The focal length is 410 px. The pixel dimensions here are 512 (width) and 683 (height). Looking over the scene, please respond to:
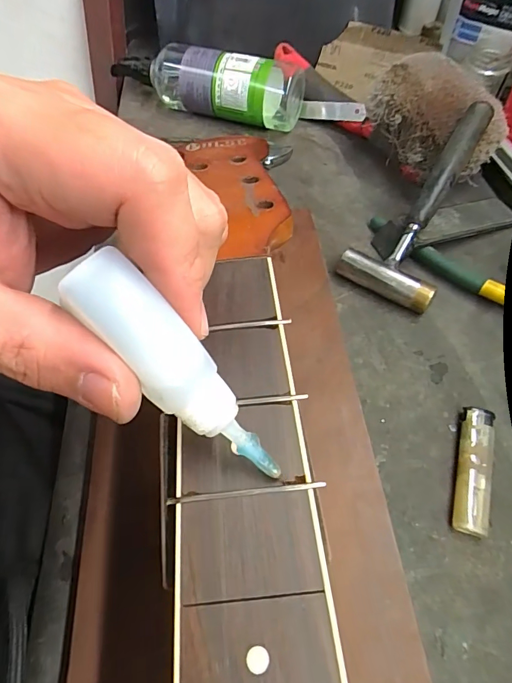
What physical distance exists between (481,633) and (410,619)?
2.00 inches

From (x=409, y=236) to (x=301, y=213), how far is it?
9.3 cm

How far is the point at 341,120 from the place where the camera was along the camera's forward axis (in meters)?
0.46

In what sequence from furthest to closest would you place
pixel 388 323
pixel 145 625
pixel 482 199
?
pixel 482 199 > pixel 388 323 > pixel 145 625

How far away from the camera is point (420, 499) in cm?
26.0

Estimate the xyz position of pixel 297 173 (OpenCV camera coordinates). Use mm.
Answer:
(43, -176, 430)

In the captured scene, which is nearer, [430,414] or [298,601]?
[298,601]

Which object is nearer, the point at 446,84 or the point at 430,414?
the point at 430,414

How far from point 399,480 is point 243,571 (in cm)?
16.9

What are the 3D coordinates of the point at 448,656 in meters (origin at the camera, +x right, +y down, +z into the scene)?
(0.101, 0.165, 0.218)

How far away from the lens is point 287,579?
12.7 cm

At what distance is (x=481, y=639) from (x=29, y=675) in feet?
0.79

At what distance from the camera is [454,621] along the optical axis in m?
0.23

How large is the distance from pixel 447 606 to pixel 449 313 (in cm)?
20.5

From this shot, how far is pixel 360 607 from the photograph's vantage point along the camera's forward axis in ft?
0.69

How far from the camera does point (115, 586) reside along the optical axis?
0.22 metres

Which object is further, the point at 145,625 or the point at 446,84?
the point at 446,84

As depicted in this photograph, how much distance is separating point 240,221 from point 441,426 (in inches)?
7.63

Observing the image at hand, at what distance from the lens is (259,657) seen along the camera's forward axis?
4.63 inches

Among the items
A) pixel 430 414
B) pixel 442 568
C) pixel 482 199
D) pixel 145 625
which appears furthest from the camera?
pixel 482 199

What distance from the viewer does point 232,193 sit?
249 mm

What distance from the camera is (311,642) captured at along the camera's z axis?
0.12 m

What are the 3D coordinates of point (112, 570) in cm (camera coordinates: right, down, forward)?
(-7.7, 12.3, 22.3)
